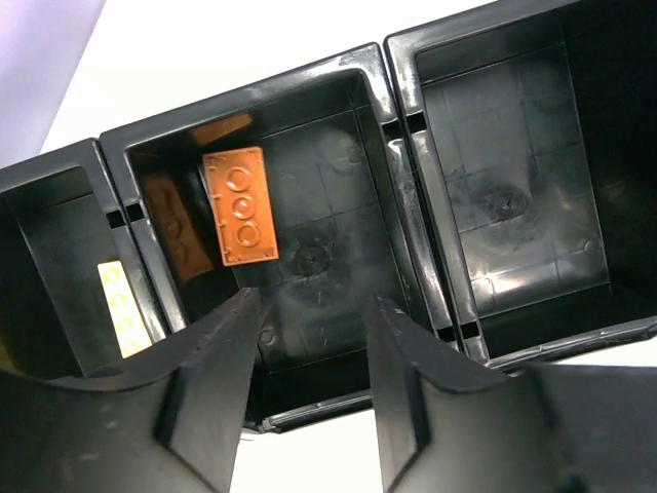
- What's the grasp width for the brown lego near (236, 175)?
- I'd put it at 32 mm.
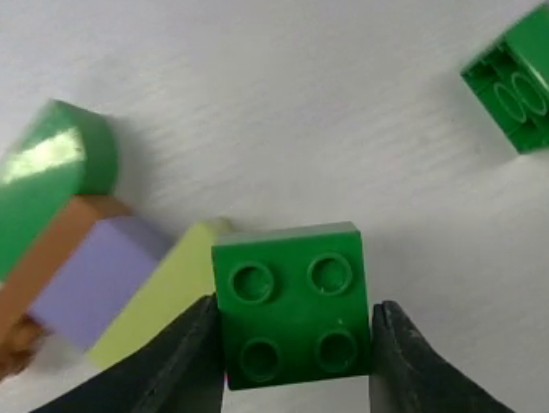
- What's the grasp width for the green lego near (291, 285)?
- I'd put it at 31 mm.
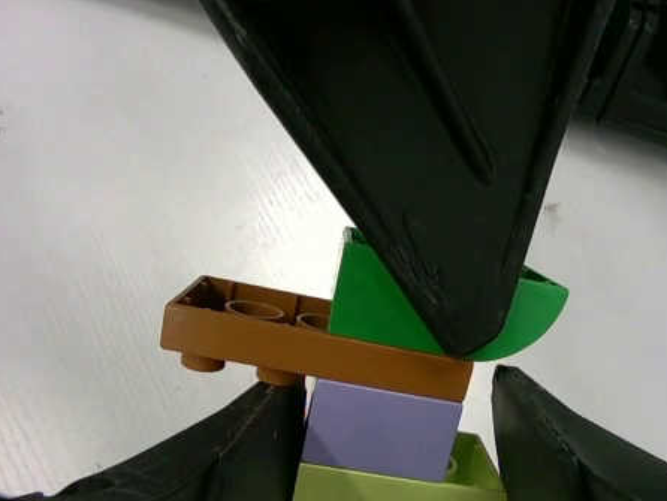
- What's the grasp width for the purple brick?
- I'd put it at 18 mm.
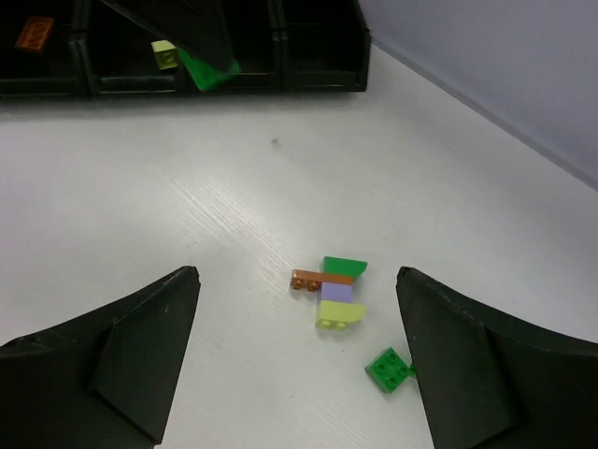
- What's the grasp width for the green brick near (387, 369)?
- I'd put it at 34 mm.
